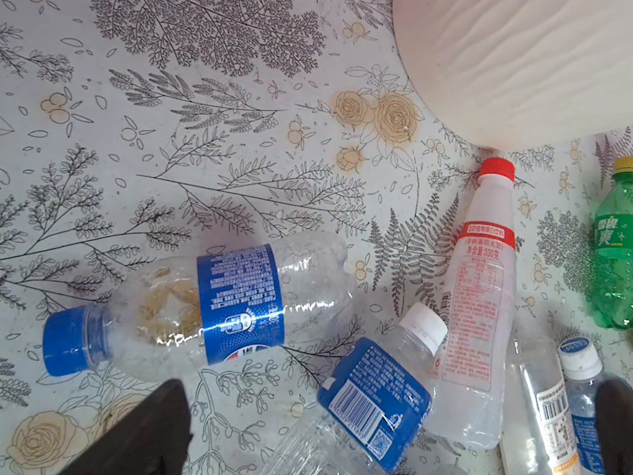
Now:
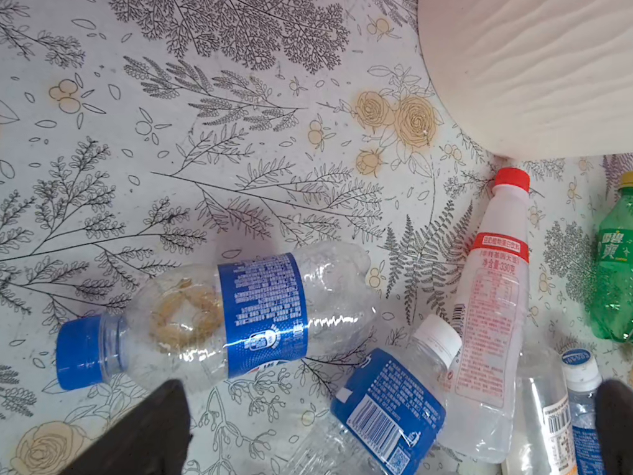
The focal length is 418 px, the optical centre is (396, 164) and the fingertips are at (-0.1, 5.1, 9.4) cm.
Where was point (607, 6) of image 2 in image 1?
out of view
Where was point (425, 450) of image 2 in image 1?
[410, 434]
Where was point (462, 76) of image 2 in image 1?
[435, 69]
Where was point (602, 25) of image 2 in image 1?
out of view
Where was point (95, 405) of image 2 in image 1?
[87, 396]
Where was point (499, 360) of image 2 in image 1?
[485, 344]
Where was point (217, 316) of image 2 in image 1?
[197, 304]
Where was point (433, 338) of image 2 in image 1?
[417, 325]
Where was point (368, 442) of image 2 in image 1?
[349, 426]
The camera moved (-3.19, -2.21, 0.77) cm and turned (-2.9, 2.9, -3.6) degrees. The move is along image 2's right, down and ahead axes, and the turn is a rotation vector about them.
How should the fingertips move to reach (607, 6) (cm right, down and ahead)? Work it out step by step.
Match in image 1: out of view, so can't triangulate
Depth ≈ 21.2 cm
Right of the camera ≈ 10.7 cm
Down from the camera ≈ -7.5 cm
From the fingertips = (right, down, depth) - fingertips = (10.7, -7.5, 21.2) - (-0.1, 5.1, 9.4) = (10.8, -12.6, 11.8) cm
Between the fingers? no
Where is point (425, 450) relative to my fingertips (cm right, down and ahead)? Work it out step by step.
Match in image 1: (410, 434)
Lens distortion: small
With the camera's turn undone = (410, 434) rotated by (2.9, -2.9, 3.6) degrees = (373, 405)
Shift in x = 373 - 425 = -52 px
Pixels from centre = 373 - 396 = -23 px
Depth = (focal length · move right - pixels from centre · move ahead) / shift = (418 · (-3.19) - (-23) · 0.77) / (-52) = (-1333.42 - (-17.71)) / (-52) = -1315.71 / (-52) = 25.3 cm
Right of the camera ≈ 1.8 cm
Down from the camera ≈ 16.2 cm
From the fingertips = (right, down, depth) - fingertips = (1.8, 16.2, 25.3) - (-0.1, 5.1, 9.4) = (1.9, 11.1, 15.9) cm
Between the fingers? no
